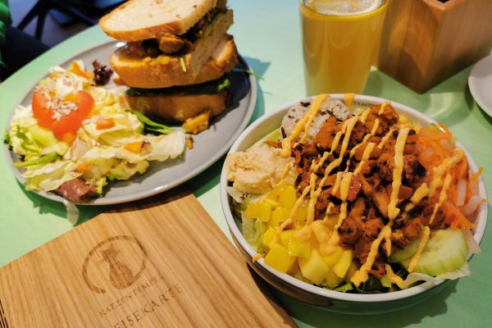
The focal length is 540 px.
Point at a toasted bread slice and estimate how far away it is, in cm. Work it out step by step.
Location: (173, 67)
Endpoints: (119, 74), (237, 61)
Apparent size = √((237 − 119)² + (74 − 61)²) = 119 px
True size ≈ 12.7 cm
Depth = focal length × true size / apparent size = 540 × 12.7 / 119 = 57.6 cm
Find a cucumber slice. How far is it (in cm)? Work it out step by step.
Location: (442, 253)
Endpoints: (413, 271), (466, 239)
Apparent size = √((466 − 413)² + (271 − 239)²) = 62 px
True size ≈ 4.1 cm
Depth = focal length × true size / apparent size = 540 × 4.1 / 62 = 35.7 cm
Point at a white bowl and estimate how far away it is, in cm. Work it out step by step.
Location: (316, 291)
Endpoints: (232, 146), (424, 298)
Apparent size = √((424 − 232)² + (298 − 146)²) = 245 px
True size ≈ 16.8 cm
Depth = focal length × true size / apparent size = 540 × 16.8 / 245 = 37.0 cm
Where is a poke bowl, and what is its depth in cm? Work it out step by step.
Location: (301, 261)
Endpoints: (220, 183), (480, 239)
Apparent size = √((480 − 220)² + (239 − 183)²) = 266 px
True size ≈ 18.8 cm
Depth = focal length × true size / apparent size = 540 × 18.8 / 266 = 38.2 cm
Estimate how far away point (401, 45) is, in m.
0.556
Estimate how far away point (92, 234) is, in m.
0.485
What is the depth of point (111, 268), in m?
0.458
